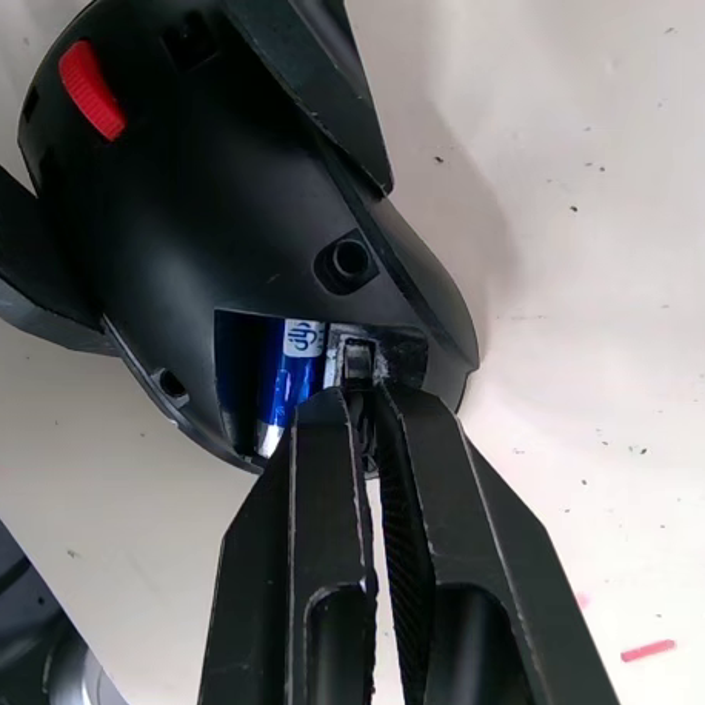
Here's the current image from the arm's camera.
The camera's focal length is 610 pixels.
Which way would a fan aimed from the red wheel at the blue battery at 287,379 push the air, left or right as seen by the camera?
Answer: right
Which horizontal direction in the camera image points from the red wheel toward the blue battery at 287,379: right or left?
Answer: right
